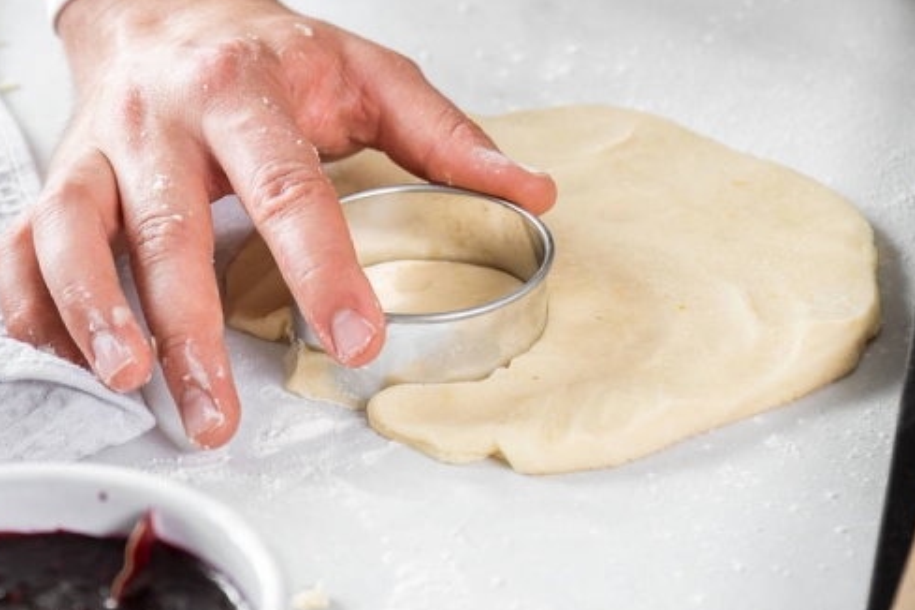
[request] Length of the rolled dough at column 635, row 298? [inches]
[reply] ~8.6 in
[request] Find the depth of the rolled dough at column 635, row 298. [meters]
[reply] ~0.838 m
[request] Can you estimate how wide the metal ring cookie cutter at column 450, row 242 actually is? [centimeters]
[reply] ~8.4 cm
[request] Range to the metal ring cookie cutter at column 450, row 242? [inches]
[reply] ~34.4 in
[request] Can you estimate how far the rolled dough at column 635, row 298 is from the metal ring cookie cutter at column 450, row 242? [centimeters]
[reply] ~7.4 cm
